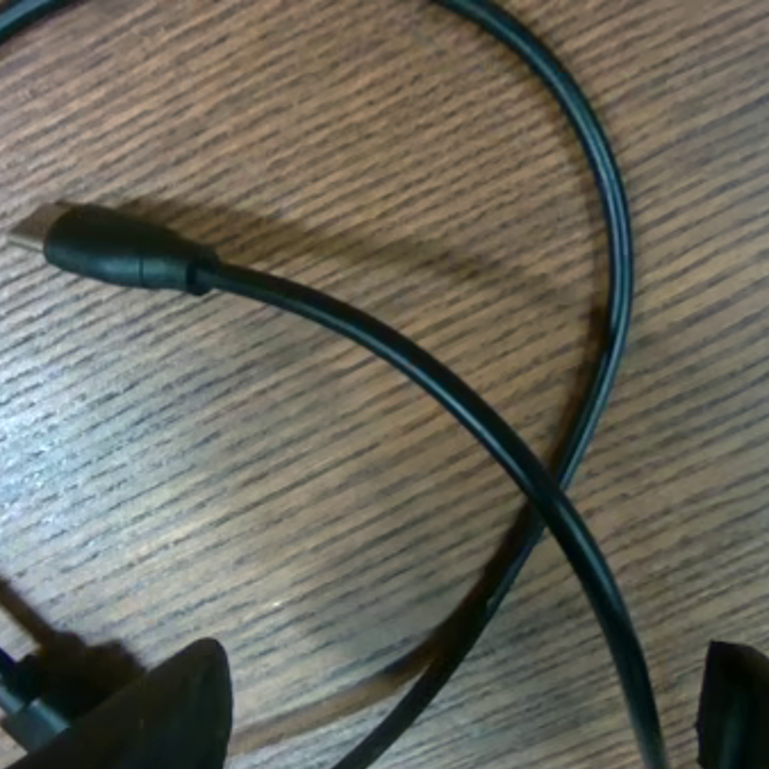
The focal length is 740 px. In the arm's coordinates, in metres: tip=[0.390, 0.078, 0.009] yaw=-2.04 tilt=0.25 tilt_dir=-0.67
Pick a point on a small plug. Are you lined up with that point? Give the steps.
Small plug: at (98, 242)
Where the gripper would land: (470, 612)
Offset right in the image: about -0.049 m
Offset up in the image: about 0.055 m
Image right, in the arm's axes = (cos(yaw), sin(yaw)) = (cos(-2.04), sin(-2.04)) = (-0.452, -0.892)
Image up, in the arm's axes = (-sin(yaw), cos(yaw)) = (0.892, -0.452)
Move = offset right * image right + offset up * image up = -0.049 * (-0.452, -0.892) + 0.055 * (0.892, -0.452) = (0.071, 0.019) m
Target = tip + move = (0.390, 0.078) + (0.071, 0.019) = (0.461, 0.097) m
Distance to move = sqrt(0.071^2 + 0.019^2) = 0.073 m
Lined up (within 0.02 m)? 0.073 >= 0.02, so no
